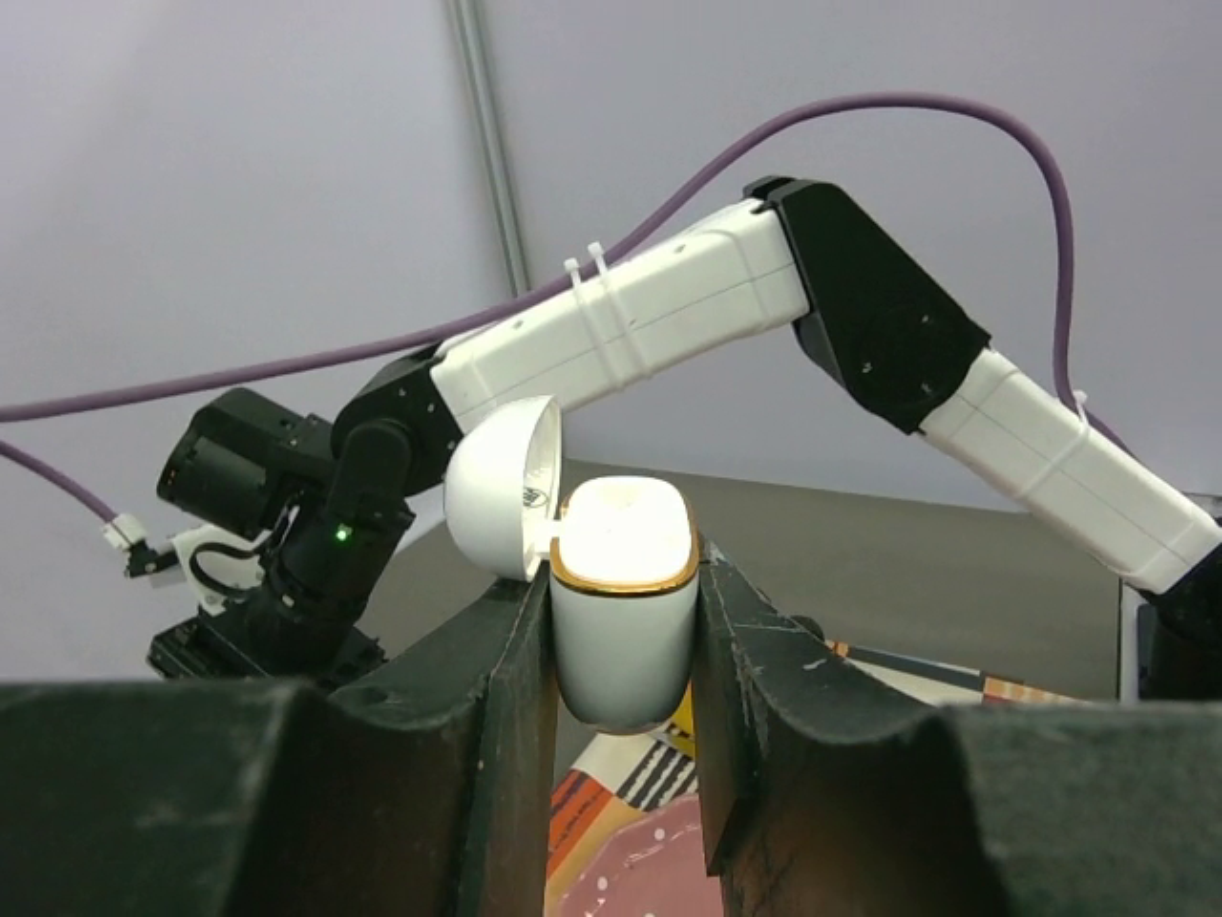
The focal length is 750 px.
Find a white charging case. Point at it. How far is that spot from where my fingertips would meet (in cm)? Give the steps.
Where the fingertips would meet: pixel (625, 556), depth ≈ 14.9 cm
White charging case: pixel (621, 549), depth ≈ 11.6 cm
Forward = object depth − fingertip depth = 11.6 − 14.9 = -3.3 cm
Right of the fingertips ≈ -0.1 cm
Down from the fingertips ≈ -0.5 cm
Distance = √(forward² + right² + down²) = √((-3.3)² + (-0.1)² + (-0.5)²) = 3.3 cm
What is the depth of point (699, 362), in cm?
94.6
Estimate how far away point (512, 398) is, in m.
0.36
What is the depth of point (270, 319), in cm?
74.8
